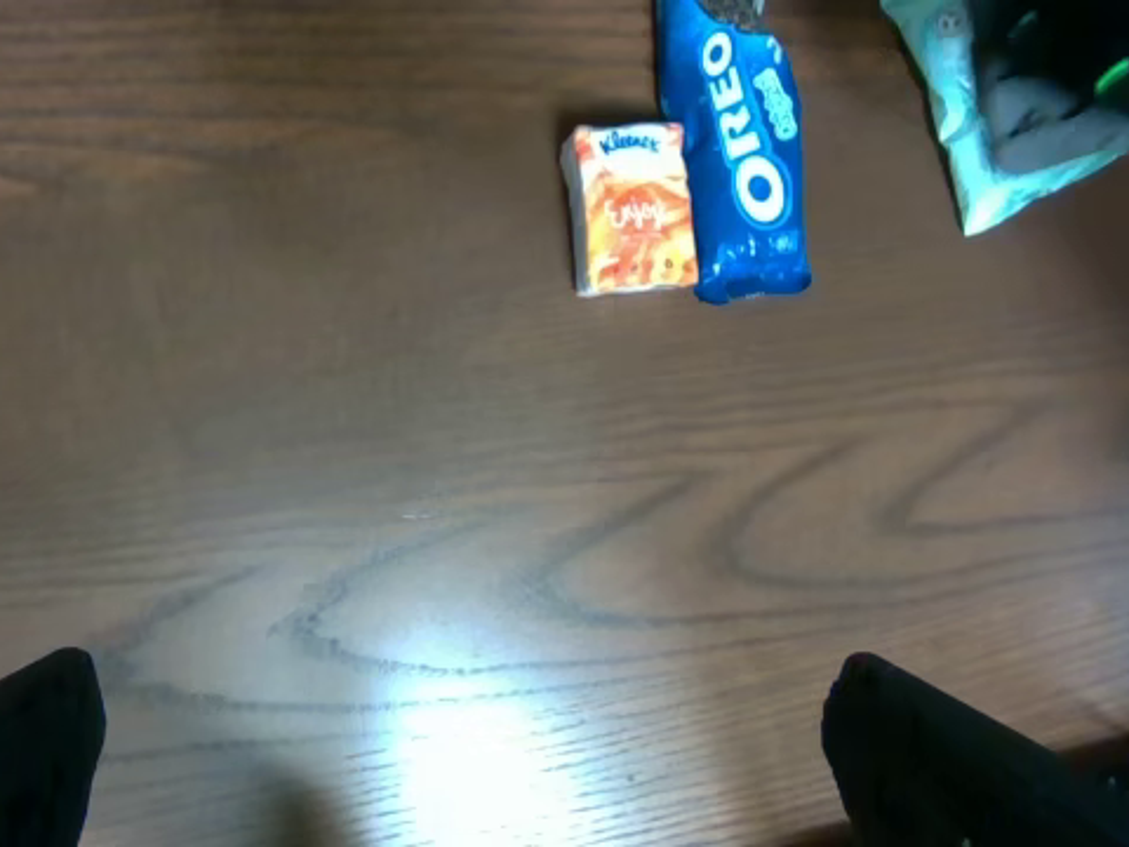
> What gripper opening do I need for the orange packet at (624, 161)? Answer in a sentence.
The breadth of the orange packet at (624, 161) is about 5.3 centimetres.
